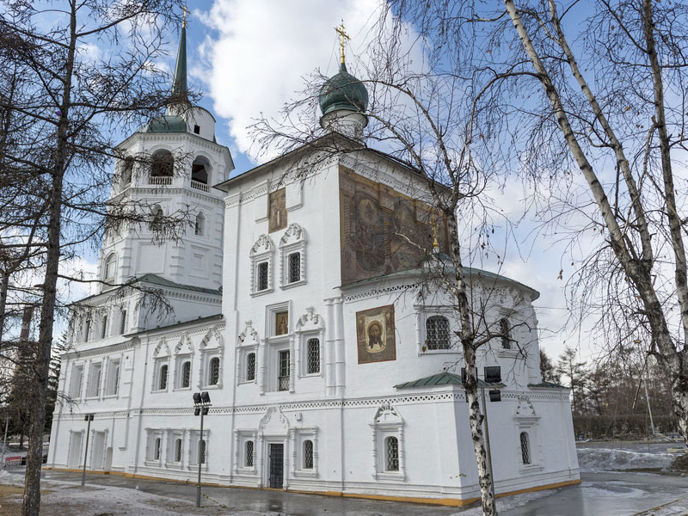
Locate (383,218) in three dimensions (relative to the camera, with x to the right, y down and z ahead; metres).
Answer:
(1.71, -1.68, 22.47)

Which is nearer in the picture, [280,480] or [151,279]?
[280,480]

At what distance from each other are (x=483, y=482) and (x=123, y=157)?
8.00 m

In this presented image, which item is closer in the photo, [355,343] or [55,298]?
[55,298]

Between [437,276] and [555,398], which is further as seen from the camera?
[555,398]

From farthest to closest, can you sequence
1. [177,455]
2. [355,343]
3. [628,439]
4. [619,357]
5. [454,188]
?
[628,439] → [177,455] → [355,343] → [454,188] → [619,357]

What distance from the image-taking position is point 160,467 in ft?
80.5

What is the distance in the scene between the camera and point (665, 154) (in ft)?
18.9

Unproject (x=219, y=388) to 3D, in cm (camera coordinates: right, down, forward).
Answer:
(-552, 578, 2311)

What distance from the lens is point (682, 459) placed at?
23.8 m

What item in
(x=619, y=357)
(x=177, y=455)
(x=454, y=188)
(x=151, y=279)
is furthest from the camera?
(x=151, y=279)

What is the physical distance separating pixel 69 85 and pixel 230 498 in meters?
14.5

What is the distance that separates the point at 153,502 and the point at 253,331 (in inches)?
304

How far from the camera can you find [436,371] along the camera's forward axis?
17.4 m

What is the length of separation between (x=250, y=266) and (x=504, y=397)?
39.7ft

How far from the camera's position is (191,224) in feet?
33.1

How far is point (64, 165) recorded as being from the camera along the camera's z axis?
8.94 m

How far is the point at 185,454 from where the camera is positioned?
23.6 m

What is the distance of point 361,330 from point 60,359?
979 inches

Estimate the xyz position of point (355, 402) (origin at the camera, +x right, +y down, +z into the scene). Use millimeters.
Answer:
(402, 5050, 18336)

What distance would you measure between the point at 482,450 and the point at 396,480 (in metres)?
9.74

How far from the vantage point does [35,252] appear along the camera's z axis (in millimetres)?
9115

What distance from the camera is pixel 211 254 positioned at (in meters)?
32.5
